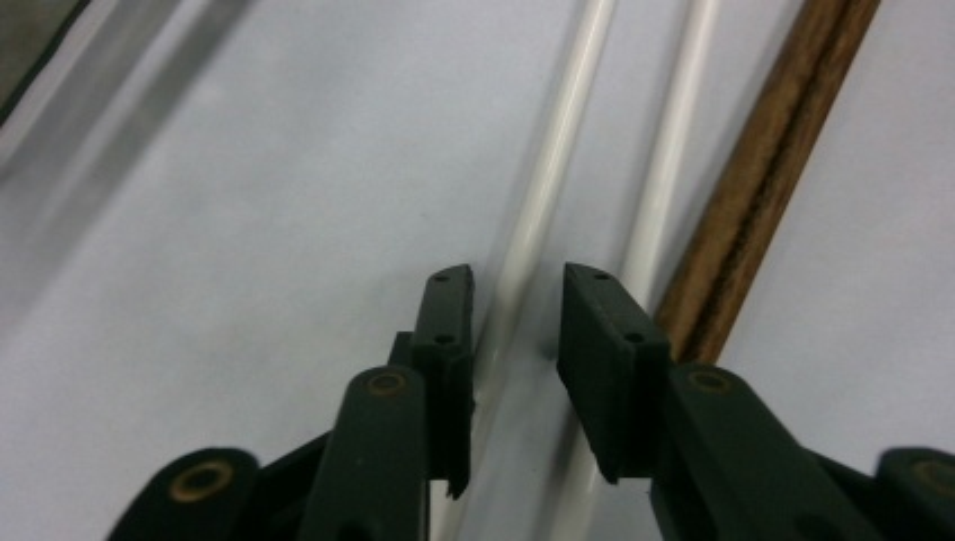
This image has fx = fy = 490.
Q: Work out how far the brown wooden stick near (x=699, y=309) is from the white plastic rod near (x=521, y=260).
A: Roughly 4.1 centimetres.
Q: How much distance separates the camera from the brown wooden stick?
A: That's 10.9 centimetres.
